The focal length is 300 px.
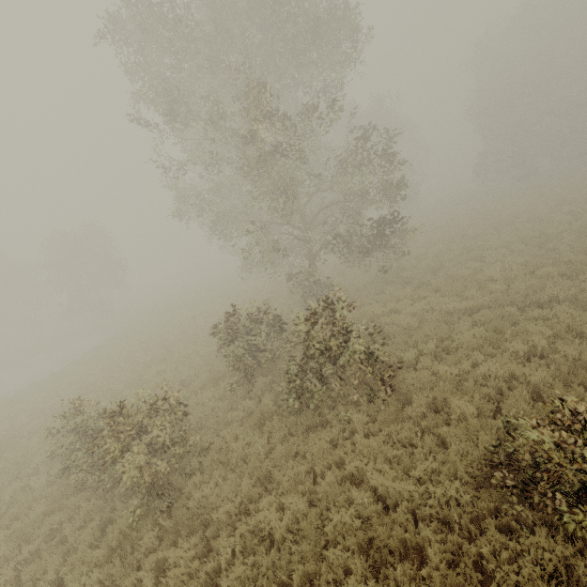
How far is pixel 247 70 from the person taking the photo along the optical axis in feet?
36.1

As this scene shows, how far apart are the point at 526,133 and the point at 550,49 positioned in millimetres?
7655

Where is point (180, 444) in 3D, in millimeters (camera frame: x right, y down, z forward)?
(-3199, 4283, 8520)

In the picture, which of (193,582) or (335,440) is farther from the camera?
(335,440)

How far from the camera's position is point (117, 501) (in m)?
7.65

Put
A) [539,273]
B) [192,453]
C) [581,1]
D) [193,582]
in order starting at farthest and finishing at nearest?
1. [581,1]
2. [539,273]
3. [192,453]
4. [193,582]

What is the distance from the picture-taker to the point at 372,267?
19848mm

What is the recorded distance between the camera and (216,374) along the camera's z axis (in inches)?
476

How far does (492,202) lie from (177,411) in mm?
32078

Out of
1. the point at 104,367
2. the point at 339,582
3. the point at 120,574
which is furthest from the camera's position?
the point at 104,367

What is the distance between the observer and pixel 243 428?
861 cm

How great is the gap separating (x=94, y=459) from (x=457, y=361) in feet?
34.4

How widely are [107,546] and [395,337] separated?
9378 millimetres

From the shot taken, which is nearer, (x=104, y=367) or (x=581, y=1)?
(x=104, y=367)

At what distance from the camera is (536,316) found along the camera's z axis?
367 inches

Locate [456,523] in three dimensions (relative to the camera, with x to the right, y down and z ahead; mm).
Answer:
(2684, 3782, 4974)

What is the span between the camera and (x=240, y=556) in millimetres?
5362

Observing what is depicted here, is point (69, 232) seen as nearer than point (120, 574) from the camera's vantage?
No

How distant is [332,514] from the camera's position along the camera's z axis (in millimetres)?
5473

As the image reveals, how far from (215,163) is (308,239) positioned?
20.3ft

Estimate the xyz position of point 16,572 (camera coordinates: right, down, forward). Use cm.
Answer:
(-633, 637, 686)

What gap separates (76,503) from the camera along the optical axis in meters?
7.66
